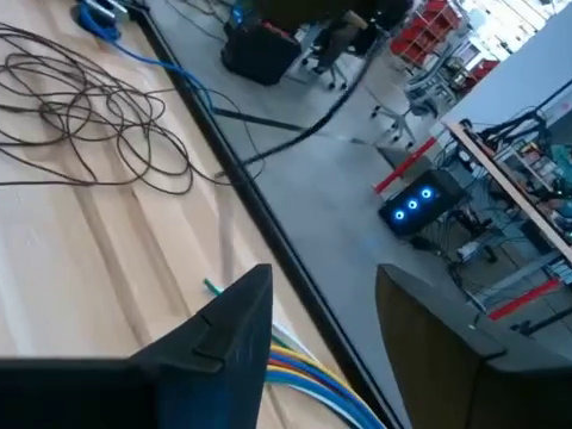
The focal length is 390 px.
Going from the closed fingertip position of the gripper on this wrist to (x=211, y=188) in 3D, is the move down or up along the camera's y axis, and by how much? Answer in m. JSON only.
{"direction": "up", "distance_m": 0.049}

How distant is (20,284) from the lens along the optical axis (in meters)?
0.27

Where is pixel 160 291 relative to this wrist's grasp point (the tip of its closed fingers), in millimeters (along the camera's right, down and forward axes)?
(-121, 49, 226)

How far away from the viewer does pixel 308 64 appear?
3.69 meters

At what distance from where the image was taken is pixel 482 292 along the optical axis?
2.90 m

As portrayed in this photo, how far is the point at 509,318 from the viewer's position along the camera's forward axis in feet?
9.49

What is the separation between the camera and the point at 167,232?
1.253ft

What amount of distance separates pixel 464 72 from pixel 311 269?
11.758 ft

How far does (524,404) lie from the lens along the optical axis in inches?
1.93

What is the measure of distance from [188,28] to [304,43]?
0.94 metres

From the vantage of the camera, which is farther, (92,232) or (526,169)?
(526,169)

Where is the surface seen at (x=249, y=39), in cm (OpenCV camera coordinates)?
(-24.6, -118.2, 258.6)

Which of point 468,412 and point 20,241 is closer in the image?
point 468,412

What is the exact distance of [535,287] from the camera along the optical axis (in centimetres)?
262.8

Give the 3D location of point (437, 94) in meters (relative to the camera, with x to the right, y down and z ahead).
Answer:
(1.674, -1.319, 4.188)

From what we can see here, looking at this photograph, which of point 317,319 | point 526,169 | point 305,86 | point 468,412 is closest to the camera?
point 468,412

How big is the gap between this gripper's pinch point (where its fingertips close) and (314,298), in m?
0.34

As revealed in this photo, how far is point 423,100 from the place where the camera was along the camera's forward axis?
4052 millimetres

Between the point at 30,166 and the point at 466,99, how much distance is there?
15.393 ft

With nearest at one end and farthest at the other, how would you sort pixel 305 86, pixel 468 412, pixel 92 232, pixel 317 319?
pixel 468 412 → pixel 92 232 → pixel 317 319 → pixel 305 86

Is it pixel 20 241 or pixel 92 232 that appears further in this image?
pixel 92 232

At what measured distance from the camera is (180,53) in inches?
94.92

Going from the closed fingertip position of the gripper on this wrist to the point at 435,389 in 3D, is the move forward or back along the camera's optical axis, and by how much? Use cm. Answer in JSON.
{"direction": "back", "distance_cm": 3.7}

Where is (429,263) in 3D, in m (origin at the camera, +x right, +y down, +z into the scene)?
(1.048, 0.361, 2.792)

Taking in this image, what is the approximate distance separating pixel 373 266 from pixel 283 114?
127.8 cm

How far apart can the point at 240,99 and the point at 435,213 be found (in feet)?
5.02

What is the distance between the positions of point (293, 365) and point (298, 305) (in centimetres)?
7.8
